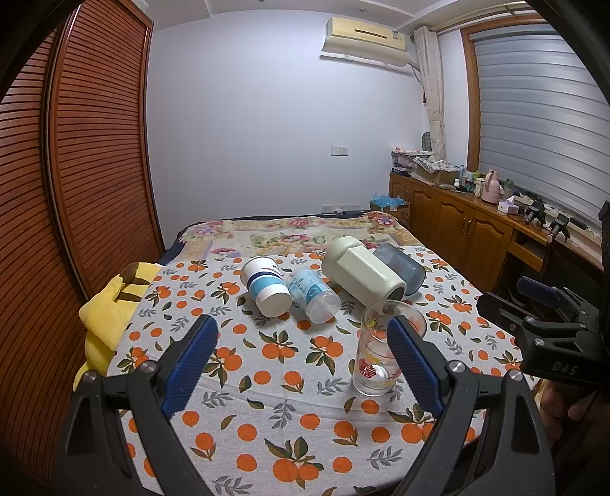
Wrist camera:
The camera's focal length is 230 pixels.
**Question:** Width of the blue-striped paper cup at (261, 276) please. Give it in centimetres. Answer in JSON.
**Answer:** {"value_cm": 5.5}

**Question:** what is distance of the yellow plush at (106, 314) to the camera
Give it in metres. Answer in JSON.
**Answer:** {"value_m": 0.398}

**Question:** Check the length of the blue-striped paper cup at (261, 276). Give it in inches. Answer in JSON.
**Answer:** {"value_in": 4.1}

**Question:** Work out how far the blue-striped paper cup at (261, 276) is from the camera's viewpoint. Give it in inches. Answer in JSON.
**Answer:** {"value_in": 13.9}

